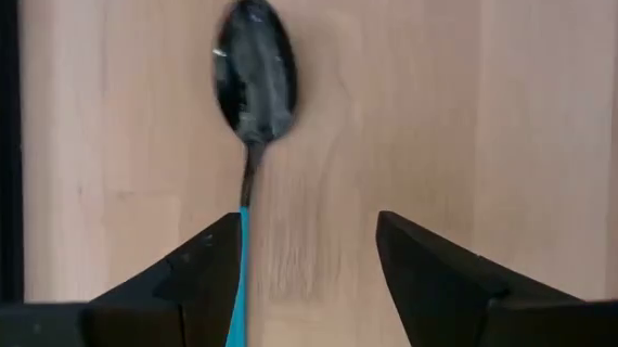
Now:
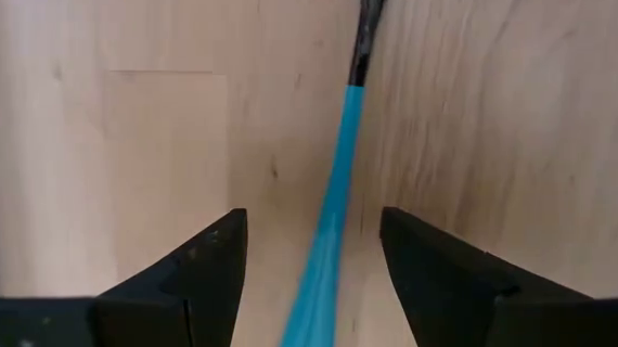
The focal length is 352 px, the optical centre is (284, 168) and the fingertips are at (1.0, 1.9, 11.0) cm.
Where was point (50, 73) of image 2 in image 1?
[76, 189]
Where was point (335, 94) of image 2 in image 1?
[234, 211]
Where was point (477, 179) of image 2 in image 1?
[320, 260]
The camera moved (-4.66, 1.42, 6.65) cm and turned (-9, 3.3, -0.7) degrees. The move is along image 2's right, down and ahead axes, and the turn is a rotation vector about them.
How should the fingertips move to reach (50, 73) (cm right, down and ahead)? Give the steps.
Match in image 1: (76, 189)
Lens distortion: small
Without the rotation = (76, 189) rotated by (9, -3.3, 0.7) degrees = (47, 131)
Parallax in y = 131 - 73 = 58 px
Pixels from centre = 131 - 168 = -37 px
Depth = (focal length * move down - pixels from centre * move ahead) / parallax = (352 * 1.42 - (-37) * 6.65) / 58 = (499.84 - (-246.05)) / 58 = 745.89 / 58 = 12.9 cm
Right of the camera = (x - centre x) * depth / focal length = (50 - 284) * 12.9 / 352 = -8.6 cm
Down from the camera = (y - centre y) * depth / focal length = (73 - 168) * 12.9 / 352 = -3.5 cm
Offset = (right, down, depth) - fingertips = (-8.6, -3.5, 12.9) - (1.0, 1.9, 11.0) = (-9.6, -5.4, 1.9) cm
Would closing now pinch that exact spot? no
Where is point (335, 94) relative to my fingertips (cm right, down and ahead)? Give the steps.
Match in image 1: (234, 211)
Lens distortion: small
Without the rotation = (234, 211) rotated by (9, -3.3, 0.7) degrees = (213, 155)
Parallax in x = 213 - 335 = -122 px
Pixels from centre = 213 - 284 = -71 px
Depth = (focal length * move right - pixels from centre * move ahead) / parallax = (352 * (-4.66) - (-71) * 6.65) / (-122) = (-1640.32 - (-472.15)) / (-122) = -1168.17 / (-122) = 9.6 cm
Right of the camera = (x - centre x) * depth / focal length = (335 - 284) * 9.6 / 352 = 1.4 cm
Down from the camera = (y - centre y) * depth / focal length = (94 - 168) * 9.6 / 352 = -2.0 cm
Offset = (right, down, depth) - fingertips = (1.4, -2.0, 9.6) - (1.0, 1.9, 11.0) = (0.4, -3.9, -1.4) cm
Would closing now pinch that exact spot? no
